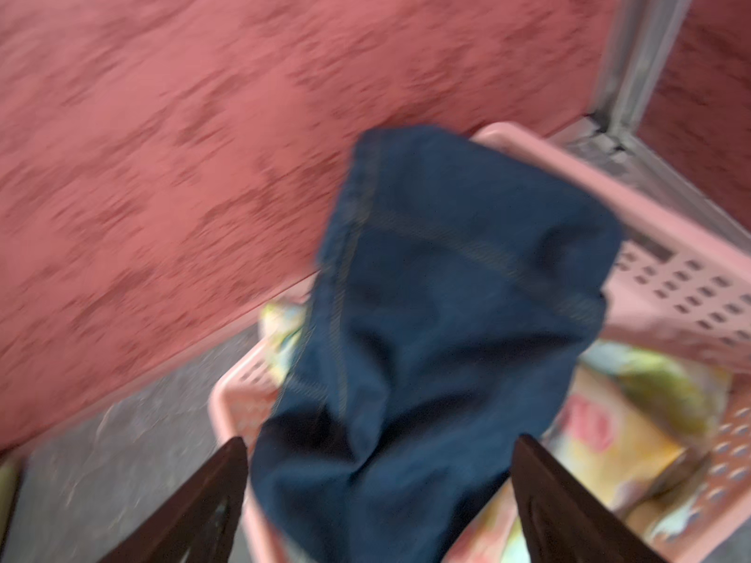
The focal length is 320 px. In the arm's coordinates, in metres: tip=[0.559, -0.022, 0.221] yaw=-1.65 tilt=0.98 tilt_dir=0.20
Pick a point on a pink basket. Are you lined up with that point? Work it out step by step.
Pink basket: pixel (698, 301)
Where the gripper would land if lowered vertically: (454, 450)
Gap right in the picture ≈ 0.167 m
Gap up in the picture ≈ 0.085 m
Picture right, in the arm's axes = (cos(yaw), sin(yaw)) = (cos(-1.65), sin(-1.65)) = (-0.079, -0.997)
Picture up, in the arm's axes = (-sin(yaw), cos(yaw)) = (0.997, -0.079)
Move = gap right × picture right + gap up × picture up = 0.167 × (-0.079, -0.997) + 0.085 × (0.997, -0.079) = (0.072, -0.173) m
New position = tip + move = (0.559, -0.022) + (0.072, -0.173) = (0.631, -0.195) m
Distance to move = √(0.072² + (-0.173)²) = 0.187 m
Lined up (within 0.02 m)? 0.187 ≥ 0.02, so no
